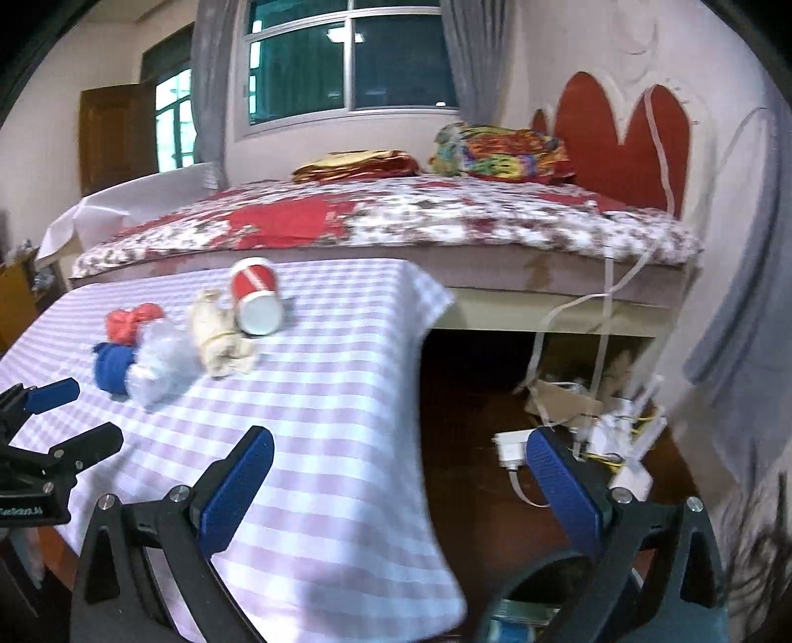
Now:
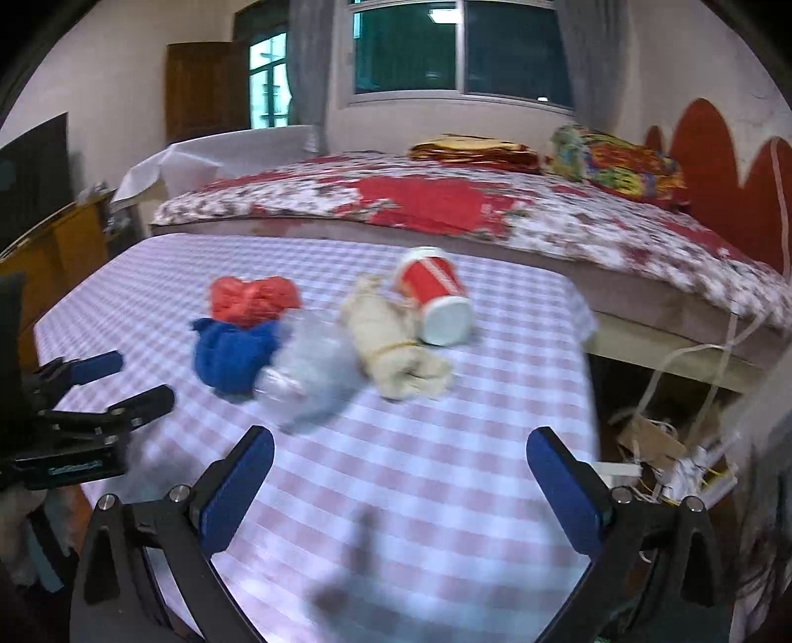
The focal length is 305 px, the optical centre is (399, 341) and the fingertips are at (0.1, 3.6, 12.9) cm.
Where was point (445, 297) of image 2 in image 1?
[252, 293]
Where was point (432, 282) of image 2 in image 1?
[246, 283]
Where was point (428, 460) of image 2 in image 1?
[232, 416]
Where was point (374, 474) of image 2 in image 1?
[196, 430]
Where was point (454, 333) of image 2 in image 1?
[269, 322]
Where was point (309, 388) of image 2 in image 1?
[155, 374]
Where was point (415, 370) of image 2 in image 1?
[231, 353]
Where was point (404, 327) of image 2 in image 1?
[224, 322]
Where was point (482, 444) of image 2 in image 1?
[274, 400]
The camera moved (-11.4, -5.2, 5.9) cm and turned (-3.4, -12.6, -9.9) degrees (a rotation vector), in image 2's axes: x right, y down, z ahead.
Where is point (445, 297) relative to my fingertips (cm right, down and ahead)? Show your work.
In image 1: (252, 293)
Lens distortion: too large to triangulate
Estimated depth ≈ 25.6 cm
Right of the camera = (x - centre x) * depth / focal length = (445 - 399) * 25.6 / 305 = 3.9 cm
Down from the camera = (y - centre y) * depth / focal length = (297 - 341) * 25.6 / 305 = -3.7 cm
Offset = (right, down, depth) - fingertips = (3.9, -3.7, 25.6) - (0.1, 3.6, 12.9) = (3.8, -7.3, 12.7) cm
Between the fingers? no
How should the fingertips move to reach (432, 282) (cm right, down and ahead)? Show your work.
In image 1: (246, 283)
Lens distortion: too large to triangulate
Estimated depth ≈ 26.9 cm
Right of the camera = (x - centre x) * depth / focal length = (432 - 399) * 26.9 / 305 = 2.9 cm
Down from the camera = (y - centre y) * depth / focal length = (282 - 341) * 26.9 / 305 = -5.2 cm
Offset = (right, down, depth) - fingertips = (2.9, -5.2, 26.9) - (0.1, 3.6, 12.9) = (2.8, -8.8, 14.0) cm
Between the fingers? no
